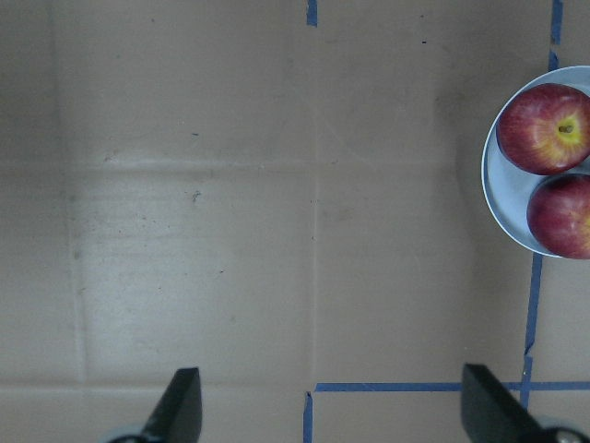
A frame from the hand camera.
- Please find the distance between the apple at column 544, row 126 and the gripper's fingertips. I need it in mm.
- About 308 mm.
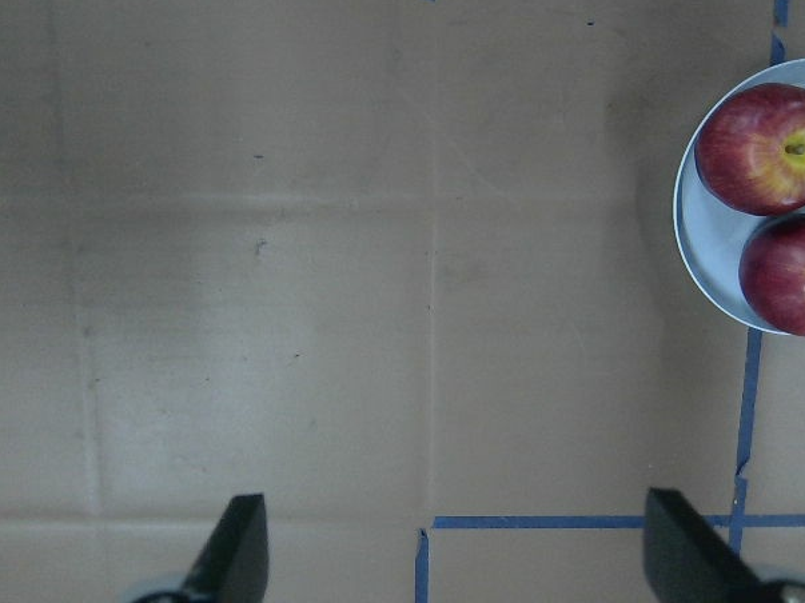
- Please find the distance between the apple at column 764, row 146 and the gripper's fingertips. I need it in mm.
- About 308 mm.
